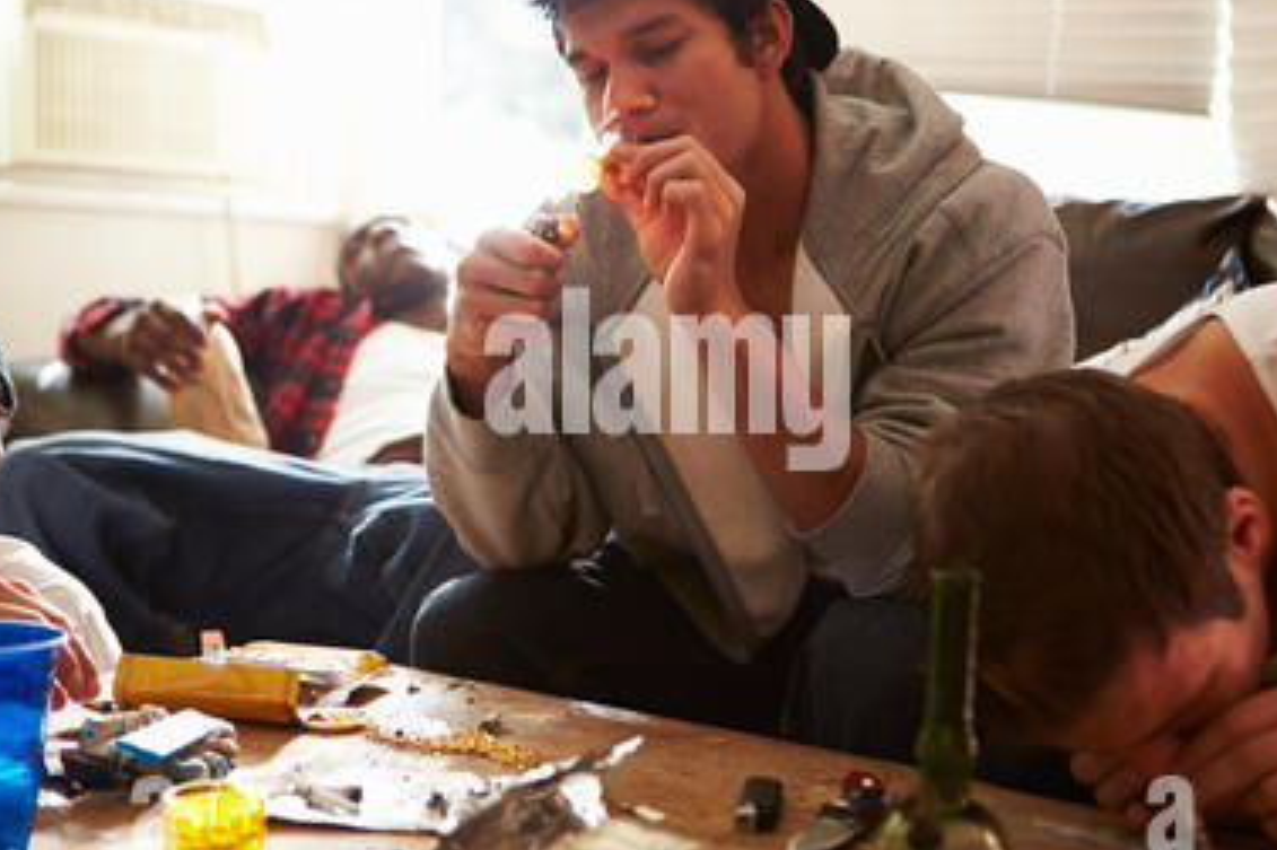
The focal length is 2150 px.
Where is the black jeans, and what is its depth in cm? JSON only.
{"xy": [689, 678], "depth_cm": 198.5}
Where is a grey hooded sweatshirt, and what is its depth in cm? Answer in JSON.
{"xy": [912, 364], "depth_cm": 196.5}
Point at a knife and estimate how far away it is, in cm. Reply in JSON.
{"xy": [841, 817], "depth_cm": 151.5}
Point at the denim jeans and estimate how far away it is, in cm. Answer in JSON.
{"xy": [228, 540], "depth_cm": 253.2}
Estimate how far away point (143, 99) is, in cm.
336.6
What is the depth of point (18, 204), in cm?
319.0
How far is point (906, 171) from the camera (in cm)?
203.9
